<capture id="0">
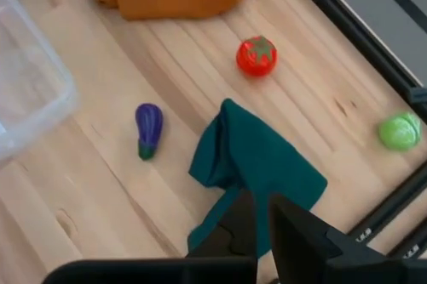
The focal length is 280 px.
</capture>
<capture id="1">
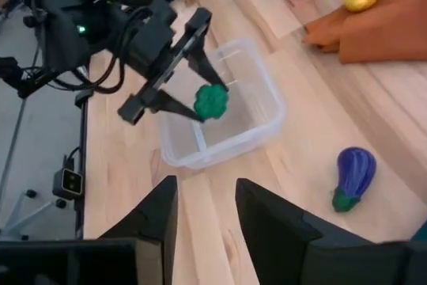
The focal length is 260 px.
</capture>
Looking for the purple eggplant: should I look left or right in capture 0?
left
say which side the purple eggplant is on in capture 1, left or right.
right
